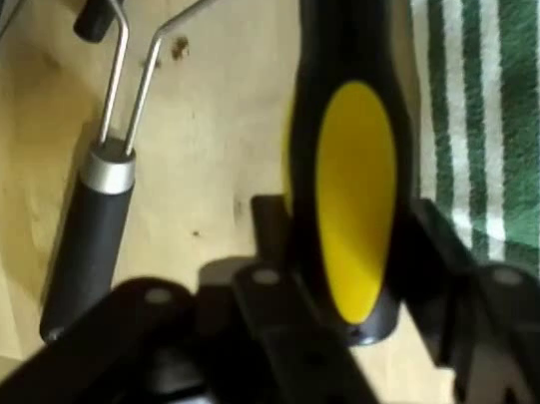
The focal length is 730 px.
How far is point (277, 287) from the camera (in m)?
0.127
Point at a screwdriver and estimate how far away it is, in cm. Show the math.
Location: (347, 156)
Opposite edges: (295, 78), (396, 78)
Size in pixels = 396 − 295 = 101 px
Actual size ≈ 2.2 cm
Distance from the camera = focal length × actual size / size in pixels = 730 × 2.2 / 101 = 15.9 cm
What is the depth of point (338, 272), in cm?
15.5
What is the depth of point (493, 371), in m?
0.119
